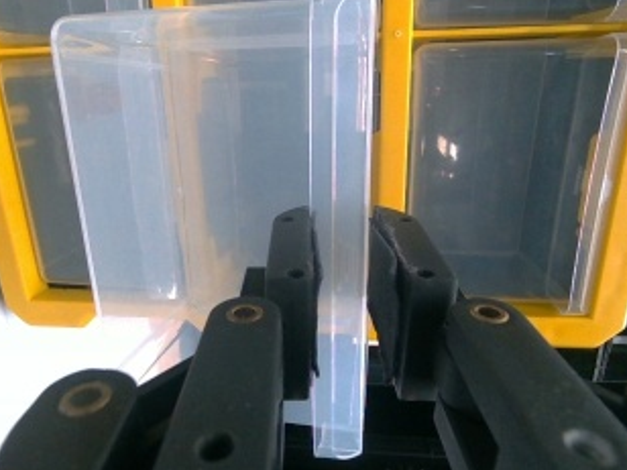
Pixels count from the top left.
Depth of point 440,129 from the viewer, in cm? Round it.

It's roughly 19cm from the lens.

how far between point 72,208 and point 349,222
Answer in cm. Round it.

roughly 18cm

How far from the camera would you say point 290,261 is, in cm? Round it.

The depth is 8cm.

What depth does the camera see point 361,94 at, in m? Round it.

Its depth is about 0.09m.

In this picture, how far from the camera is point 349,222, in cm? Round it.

Estimated at 10cm.

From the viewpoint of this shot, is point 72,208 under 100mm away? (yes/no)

No

